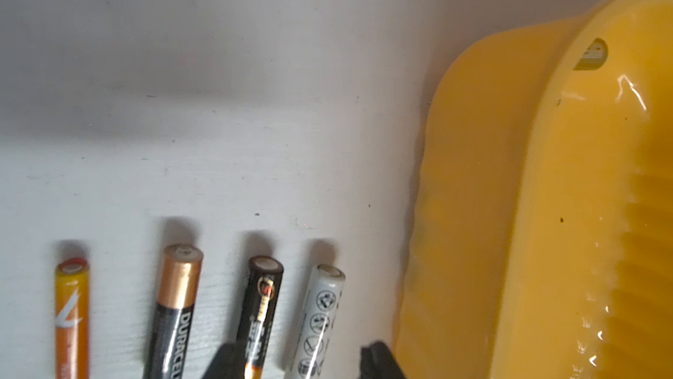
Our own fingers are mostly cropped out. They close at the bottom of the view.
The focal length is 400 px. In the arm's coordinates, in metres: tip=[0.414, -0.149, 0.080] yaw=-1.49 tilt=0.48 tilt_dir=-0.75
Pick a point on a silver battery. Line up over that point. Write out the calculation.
Silver battery: pixel (325, 286)
Spot straight below the gripper: (245, 247)
Gap right in the picture ≈ 0.028 m
Gap up in the picture ≈ -0.014 m
Picture right, in the arm's axes = (cos(yaw), sin(yaw)) = (cos(-1.49), sin(-1.49)) = (0.081, -0.997)
Picture up, in the arm's axes = (-sin(yaw), cos(yaw)) = (0.997, 0.081)
Move = gap right · picture right + gap up · picture up = 0.028 · (0.081, -0.997) + (-0.014) · (0.997, 0.081) = (-0.012, -0.029) m
Target = tip + move = (0.414, -0.149) + (-0.012, -0.029) = (0.402, -0.178) m
Distance to move = √((-0.012)² + (-0.029)²) = 0.031 m
Lined up before moving (within 0.02 m)? 0.031 ≥ 0.02, so no
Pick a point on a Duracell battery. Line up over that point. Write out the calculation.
Duracell battery: pixel (182, 259)
Spot straight below the gripper: (245, 247)
Gap right in the picture ≈ -0.024 m
Gap up in the picture ≈ 0.004 m
Picture right, in the arm's axes = (cos(yaw), sin(yaw)) = (cos(-1.49), sin(-1.49)) = (0.081, -0.997)
Picture up, in the arm's axes = (-sin(yaw), cos(yaw)) = (0.997, 0.081)
Move = gap right · picture right + gap up · picture up = -0.024 · (0.081, -0.997) + 0.004 · (0.997, 0.081) = (0.002, 0.024) m
Target = tip + move = (0.414, -0.149) + (0.002, 0.024) = (0.416, -0.125) m
Distance to move = √(0.002² + 0.024²) = 0.024 m
Lined up before moving (within 0.02 m)? 0.024 ≥ 0.02, so no
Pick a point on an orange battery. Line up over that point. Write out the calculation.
Orange battery: pixel (71, 276)
Spot straight below the gripper: (245, 247)
Gap right in the picture ≈ -0.058 m
Gap up in the picture ≈ 0.003 m
Picture right, in the arm's axes = (cos(yaw), sin(yaw)) = (cos(-1.49), sin(-1.49)) = (0.081, -0.997)
Picture up, in the arm's axes = (-sin(yaw), cos(yaw)) = (0.997, 0.081)
Move = gap right · picture right + gap up · picture up = -0.058 · (0.081, -0.997) + 0.003 · (0.997, 0.081) = (-0.002, 0.058) m
Target = tip + move = (0.414, -0.149) + (-0.002, 0.058) = (0.412, -0.091) m
Distance to move = √((-0.002)² + 0.058²) = 0.058 m
Lined up before moving (within 0.02 m)? 0.058 ≥ 0.02, so no
